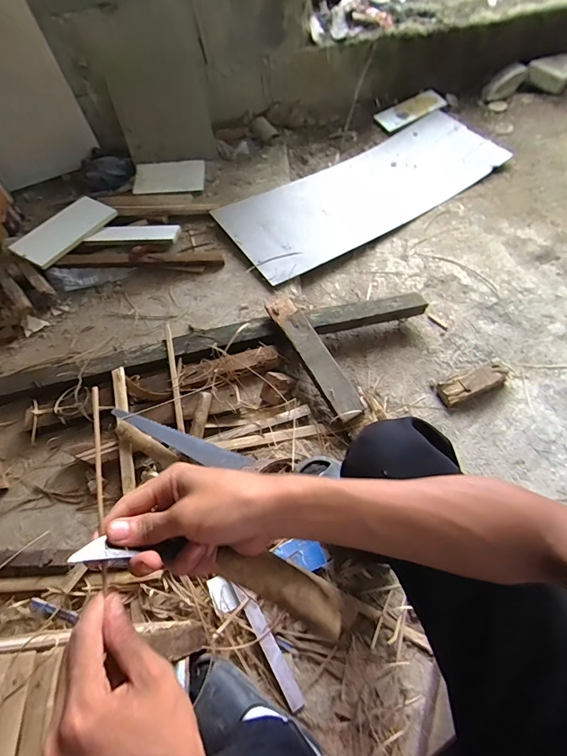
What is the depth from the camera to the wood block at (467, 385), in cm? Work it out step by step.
Edges: (439, 398), (507, 369)
Actual span across the view: about 18.3 cm
Apparent span = sqrt((507 - 439)^2 + (398 - 369)^2) = 74 px
Focal length: about 390 px
Depth = focal length * actual span / apparent span = 390 * 18.3 / 74 = 96.4 cm
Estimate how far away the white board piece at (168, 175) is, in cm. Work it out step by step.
Edges: (134, 179), (205, 175)
Actual span across the view: about 24.3 cm
Apparent span = sqrt((205 - 134)^2 + (179 - 175)^2) = 71 px
Depth = focal length * actual span / apparent span = 390 * 24.3 / 71 = 133.5 cm
